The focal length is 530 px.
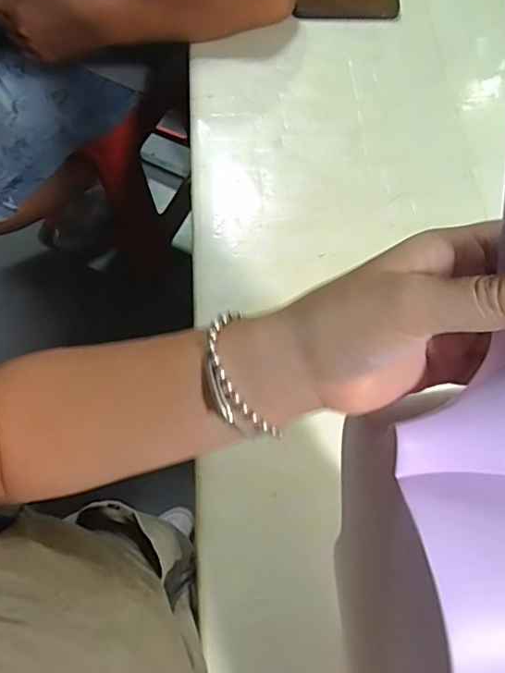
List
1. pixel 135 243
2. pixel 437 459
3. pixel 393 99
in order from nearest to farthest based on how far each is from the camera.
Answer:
pixel 437 459 < pixel 393 99 < pixel 135 243

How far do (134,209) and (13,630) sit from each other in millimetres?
1154

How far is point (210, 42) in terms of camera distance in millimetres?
675

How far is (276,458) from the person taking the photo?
480 mm

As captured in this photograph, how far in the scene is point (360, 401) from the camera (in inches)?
8.77

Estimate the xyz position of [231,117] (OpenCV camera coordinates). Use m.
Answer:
(-0.025, -0.260, 0.625)

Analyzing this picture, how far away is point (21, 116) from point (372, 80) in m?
0.544

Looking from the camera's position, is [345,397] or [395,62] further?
[395,62]

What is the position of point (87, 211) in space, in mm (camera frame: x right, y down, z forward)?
(-381, -289, 1225)

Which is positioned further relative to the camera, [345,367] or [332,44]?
[332,44]

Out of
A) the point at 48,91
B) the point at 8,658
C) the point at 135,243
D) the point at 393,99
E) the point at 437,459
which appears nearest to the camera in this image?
the point at 8,658

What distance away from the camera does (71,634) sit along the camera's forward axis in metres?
0.202

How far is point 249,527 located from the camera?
463 mm

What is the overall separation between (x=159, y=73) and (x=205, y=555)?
31.34 inches

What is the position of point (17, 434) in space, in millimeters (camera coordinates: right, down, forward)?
(-119, 49, 271)

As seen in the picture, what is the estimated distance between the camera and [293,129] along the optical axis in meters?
0.623

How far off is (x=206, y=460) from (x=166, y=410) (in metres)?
0.253

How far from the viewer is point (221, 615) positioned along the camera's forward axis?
1.450ft

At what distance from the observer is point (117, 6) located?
62.5 centimetres

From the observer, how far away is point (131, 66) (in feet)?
2.882

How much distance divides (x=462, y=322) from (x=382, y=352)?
3.0 cm

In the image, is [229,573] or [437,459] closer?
[437,459]

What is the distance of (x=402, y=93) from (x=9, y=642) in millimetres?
659
